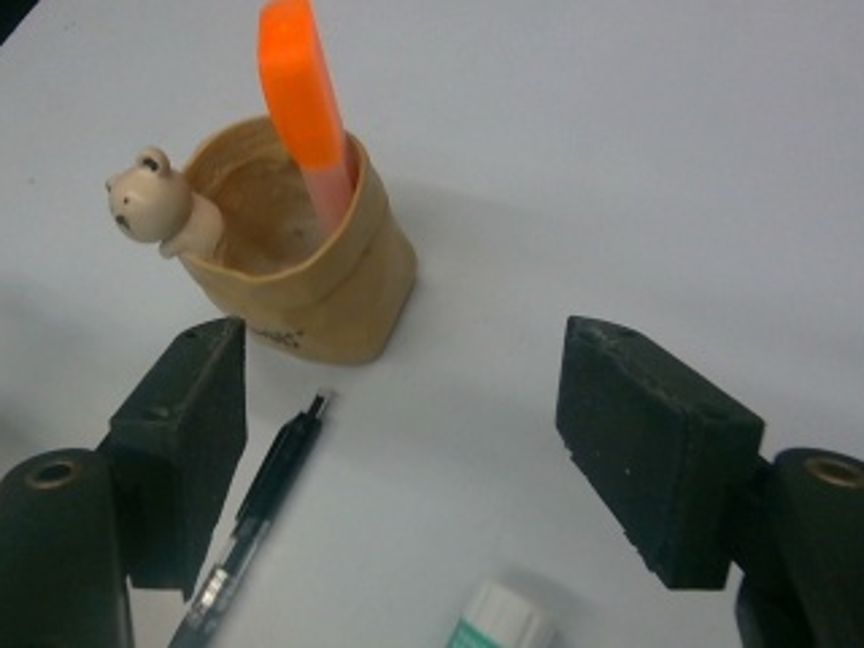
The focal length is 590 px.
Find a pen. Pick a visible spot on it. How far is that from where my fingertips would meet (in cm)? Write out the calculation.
Where the fingertips would meet: pixel (396, 357), depth ~ 11.2 cm
Pen: pixel (292, 63), depth ~ 14.7 cm
Forward = object depth - fingertip depth = 14.7 - 11.2 = 3.5 cm
Right of the fingertips ~ -2.3 cm
Down from the fingertips ~ -7.2 cm
Straight-line distance = sqrt(forward**2 + right**2 + down**2) = sqrt(3.5**2 + (-2.3)**2 + (-7.2)**2) = 8.3 cm
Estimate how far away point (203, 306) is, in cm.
28.5
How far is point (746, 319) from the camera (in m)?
0.199
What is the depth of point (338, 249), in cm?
18.0
